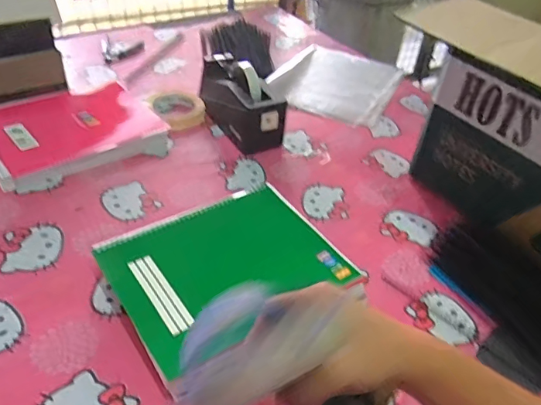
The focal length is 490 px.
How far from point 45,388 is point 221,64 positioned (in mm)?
620

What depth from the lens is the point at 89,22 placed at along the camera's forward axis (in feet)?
5.733

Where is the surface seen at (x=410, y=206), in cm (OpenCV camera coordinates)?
(22.2, 0.7, 76.3)

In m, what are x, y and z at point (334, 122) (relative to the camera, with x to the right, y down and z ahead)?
(0.123, -0.153, 0.929)

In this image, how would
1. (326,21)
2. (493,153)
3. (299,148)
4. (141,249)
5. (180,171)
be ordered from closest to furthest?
(141,249) < (493,153) < (180,171) < (299,148) < (326,21)

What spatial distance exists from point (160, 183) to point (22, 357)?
12.48 inches

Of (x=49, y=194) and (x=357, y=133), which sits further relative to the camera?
(x=357, y=133)

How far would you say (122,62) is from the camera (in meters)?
1.076

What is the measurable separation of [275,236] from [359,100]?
0.518 m

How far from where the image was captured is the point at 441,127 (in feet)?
2.404

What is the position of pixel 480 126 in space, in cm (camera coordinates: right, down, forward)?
(29.5, -10.7, 67.5)

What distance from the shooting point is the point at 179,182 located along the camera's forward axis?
76.4 cm

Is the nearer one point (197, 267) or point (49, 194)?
point (197, 267)

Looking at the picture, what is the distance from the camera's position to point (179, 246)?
0.586 m

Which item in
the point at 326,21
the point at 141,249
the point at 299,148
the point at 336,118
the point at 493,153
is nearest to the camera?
the point at 141,249

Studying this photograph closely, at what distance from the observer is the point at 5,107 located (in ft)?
2.802

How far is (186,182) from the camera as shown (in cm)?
76.4

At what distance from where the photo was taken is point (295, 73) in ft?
3.549

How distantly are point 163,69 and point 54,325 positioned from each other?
0.672 m

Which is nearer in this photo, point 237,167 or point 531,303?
point 531,303

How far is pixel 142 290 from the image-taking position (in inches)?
21.13

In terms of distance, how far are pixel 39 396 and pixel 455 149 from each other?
621mm

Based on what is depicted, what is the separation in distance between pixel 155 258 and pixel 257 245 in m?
0.122
